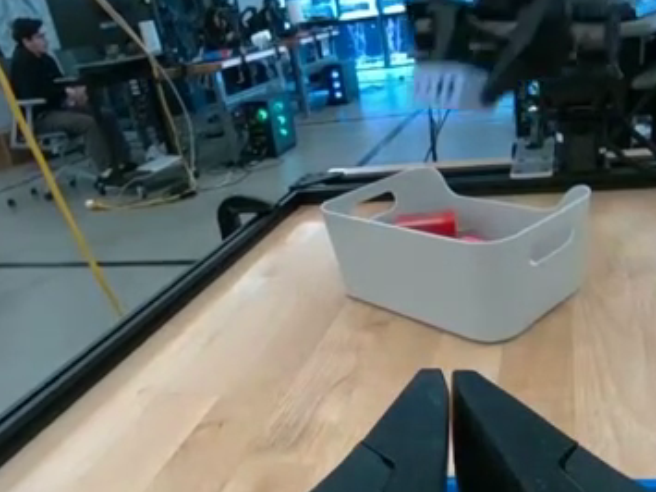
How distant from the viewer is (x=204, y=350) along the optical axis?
0.492m

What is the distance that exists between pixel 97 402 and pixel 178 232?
3.400 meters

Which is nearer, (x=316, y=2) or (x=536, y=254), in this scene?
(x=536, y=254)

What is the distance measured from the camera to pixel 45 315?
2892mm

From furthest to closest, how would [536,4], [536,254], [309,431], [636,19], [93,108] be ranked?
[93,108] → [636,19] → [536,4] → [536,254] → [309,431]

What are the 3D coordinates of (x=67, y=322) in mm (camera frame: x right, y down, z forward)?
(-1154, 348, 2775)

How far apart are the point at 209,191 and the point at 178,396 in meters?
4.189

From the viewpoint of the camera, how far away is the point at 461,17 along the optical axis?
490 millimetres

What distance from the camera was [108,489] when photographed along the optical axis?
1.164 ft

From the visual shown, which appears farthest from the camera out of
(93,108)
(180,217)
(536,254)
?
(93,108)

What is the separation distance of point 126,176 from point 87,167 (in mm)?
807

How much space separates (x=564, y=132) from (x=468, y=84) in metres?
0.256

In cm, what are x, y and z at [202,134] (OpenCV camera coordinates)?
(-102.3, -91.7, 516.1)

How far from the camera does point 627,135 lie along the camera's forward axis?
700 millimetres

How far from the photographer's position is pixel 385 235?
0.451 metres

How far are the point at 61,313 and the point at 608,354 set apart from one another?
2881mm

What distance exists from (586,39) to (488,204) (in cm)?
15.6

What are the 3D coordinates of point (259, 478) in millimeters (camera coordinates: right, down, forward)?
(-39, 133, 339)

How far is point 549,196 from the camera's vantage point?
0.690m

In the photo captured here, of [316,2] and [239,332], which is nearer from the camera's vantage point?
[239,332]

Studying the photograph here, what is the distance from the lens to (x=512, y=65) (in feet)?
1.496

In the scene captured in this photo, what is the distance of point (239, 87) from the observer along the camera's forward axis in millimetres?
5301

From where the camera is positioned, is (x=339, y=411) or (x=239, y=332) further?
(x=239, y=332)
